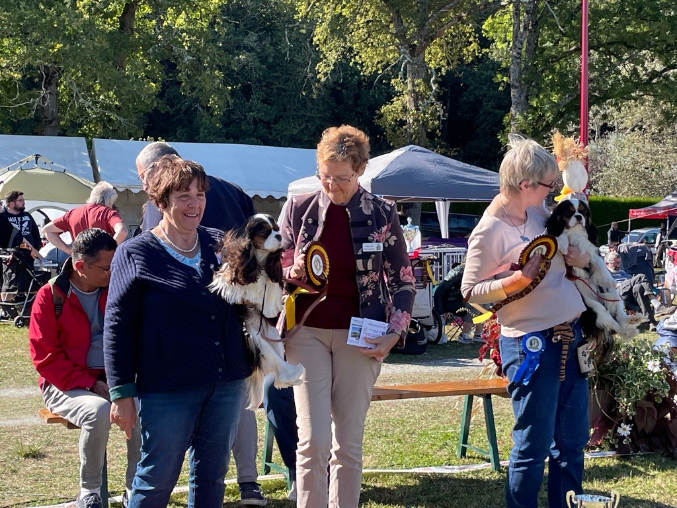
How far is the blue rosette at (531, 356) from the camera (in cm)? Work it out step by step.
Endpoints: (536, 333), (523, 385)
Real size ≈ 22.6 cm
Size in pixels = √((536 - 523)² + (385 - 333)²) = 54 px
Focal length ≈ 840 px
Depth = focal length · real size / size in pixels = 840 · 22.6 / 54 = 351.6 cm
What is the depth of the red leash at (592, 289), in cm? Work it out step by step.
Endpoints: (574, 284), (620, 298)
Real size ≈ 21.9 cm
Size in pixels = √((620 - 574)² + (298 - 284)²) = 48 px
Depth = focal length · real size / size in pixels = 840 · 21.9 / 48 = 383.2 cm
